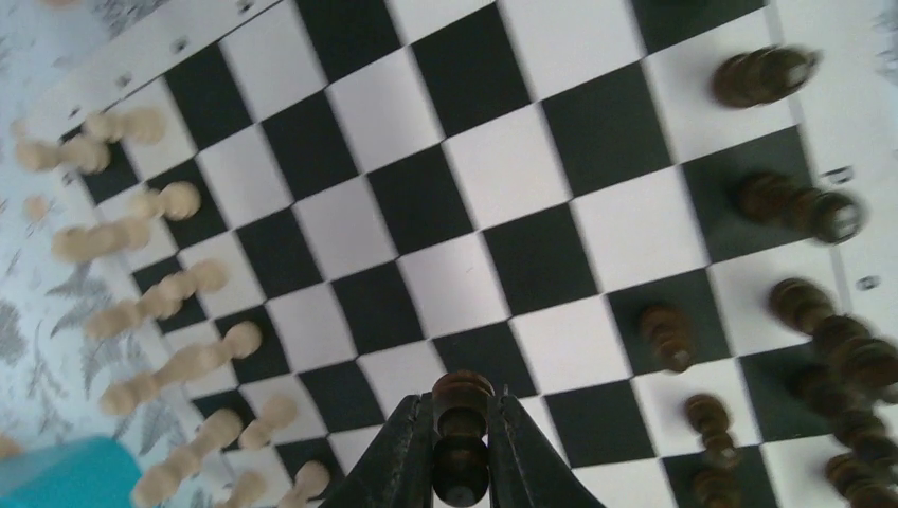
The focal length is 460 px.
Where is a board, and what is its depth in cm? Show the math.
Pixel: (425, 201)
Edges: (122, 254), (837, 254)
Apparent span = 837 - 122 = 715 px
Actual span: about 30.9 cm
Distance from the camera = focal length * actual span / apparent span = 460 * 30.9 / 715 = 19.9 cm
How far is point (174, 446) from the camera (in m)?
0.266
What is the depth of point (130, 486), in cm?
27.2
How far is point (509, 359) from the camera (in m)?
0.190
